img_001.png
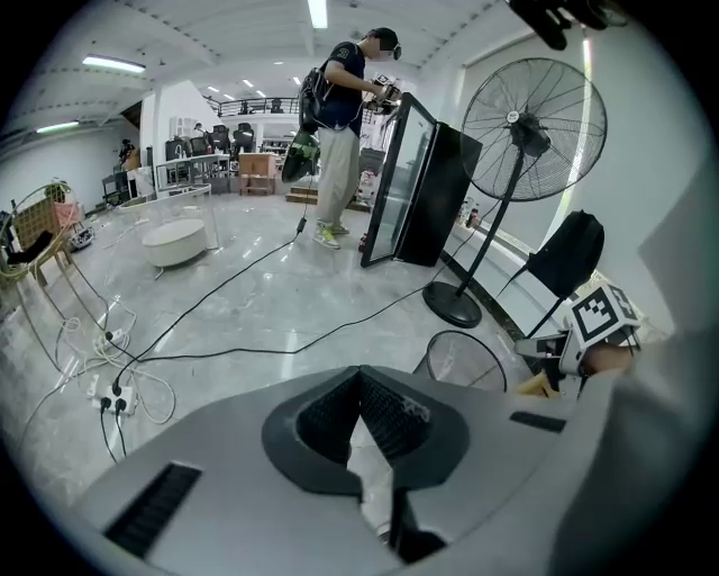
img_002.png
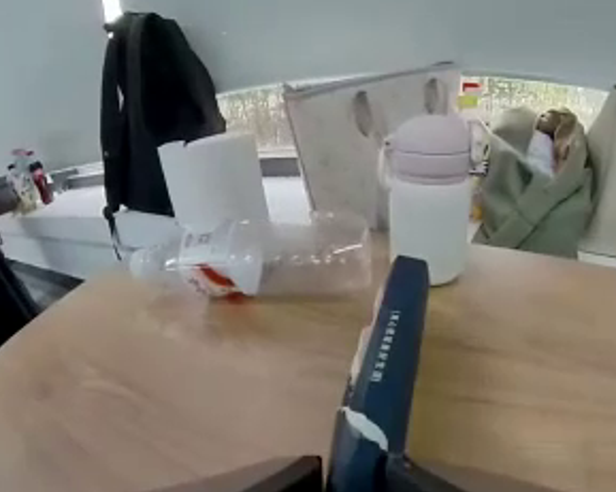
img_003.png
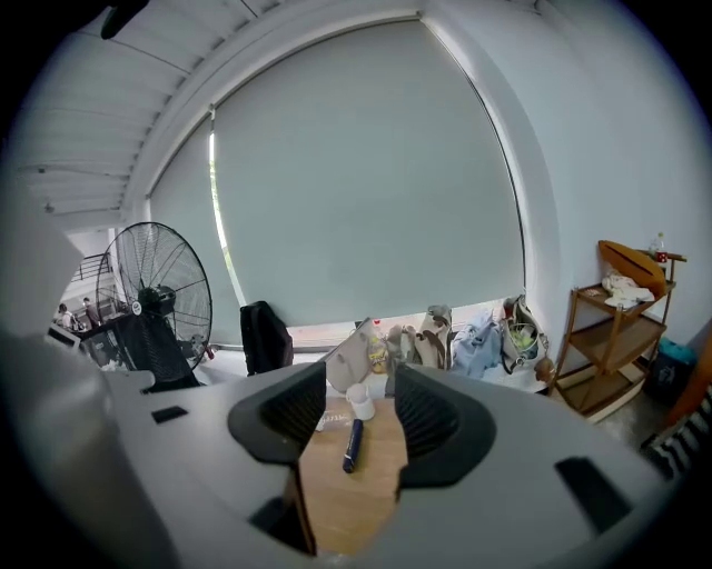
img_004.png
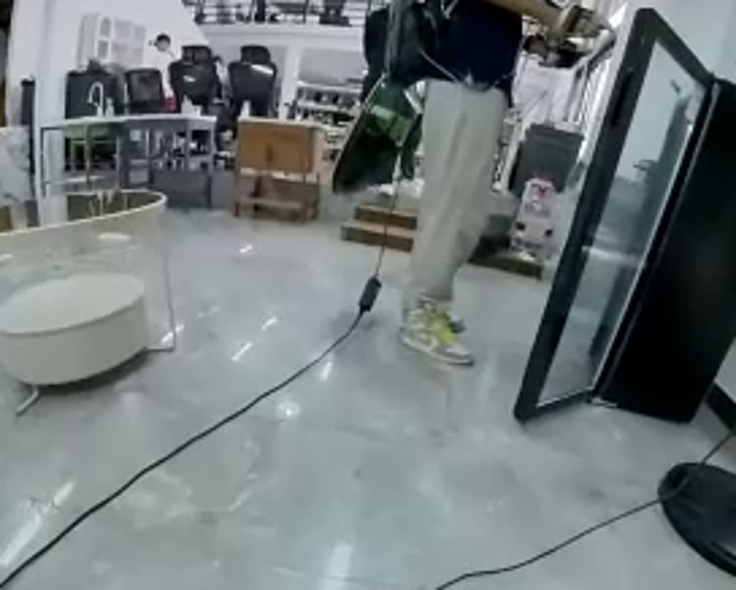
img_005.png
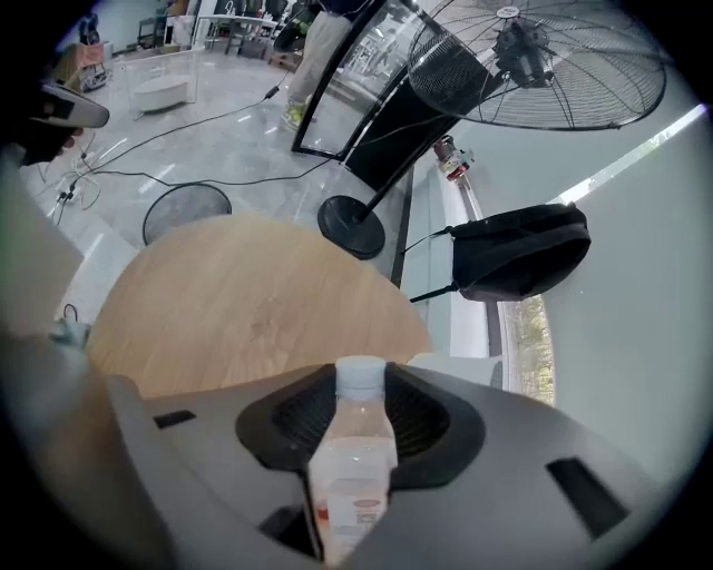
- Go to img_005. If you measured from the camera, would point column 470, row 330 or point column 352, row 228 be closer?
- Looks like point column 470, row 330.
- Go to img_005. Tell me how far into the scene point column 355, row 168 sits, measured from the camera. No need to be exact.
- Its depth is about 108 centimeters.
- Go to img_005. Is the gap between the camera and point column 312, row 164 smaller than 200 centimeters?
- Yes
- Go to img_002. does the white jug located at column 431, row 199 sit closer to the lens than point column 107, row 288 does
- Yes
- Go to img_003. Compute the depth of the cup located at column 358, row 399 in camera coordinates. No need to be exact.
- Looks like 47 centimeters.
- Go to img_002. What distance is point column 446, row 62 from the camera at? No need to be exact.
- Its depth is about 53 centimeters.
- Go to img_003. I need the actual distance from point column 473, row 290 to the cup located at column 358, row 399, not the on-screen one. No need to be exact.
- They're about 70 centimeters apart.
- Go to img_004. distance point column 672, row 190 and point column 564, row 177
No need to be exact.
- About 254 centimeters, straight-line.
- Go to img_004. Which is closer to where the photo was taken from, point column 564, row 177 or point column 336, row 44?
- The closer one is point column 564, row 177.
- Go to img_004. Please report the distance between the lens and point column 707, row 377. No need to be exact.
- 102 centimeters or so.
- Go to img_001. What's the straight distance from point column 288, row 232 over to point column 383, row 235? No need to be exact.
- The distance is about 91 centimeters.
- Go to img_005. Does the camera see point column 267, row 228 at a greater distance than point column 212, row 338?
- Yes
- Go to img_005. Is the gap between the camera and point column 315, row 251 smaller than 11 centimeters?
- No
